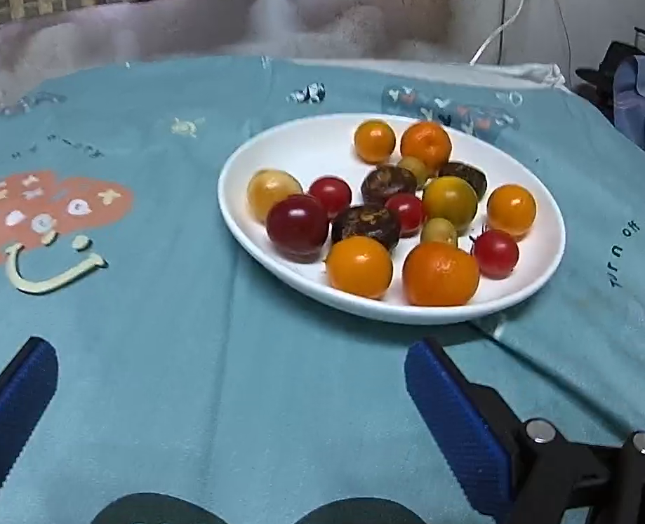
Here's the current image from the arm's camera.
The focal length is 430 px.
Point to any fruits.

(x=391, y=210)

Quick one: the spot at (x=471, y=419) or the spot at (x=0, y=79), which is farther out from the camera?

spot at (x=0, y=79)

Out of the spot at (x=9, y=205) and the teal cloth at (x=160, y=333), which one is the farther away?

spot at (x=9, y=205)

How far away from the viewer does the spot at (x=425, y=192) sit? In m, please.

0.302

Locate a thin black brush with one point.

Not in view.

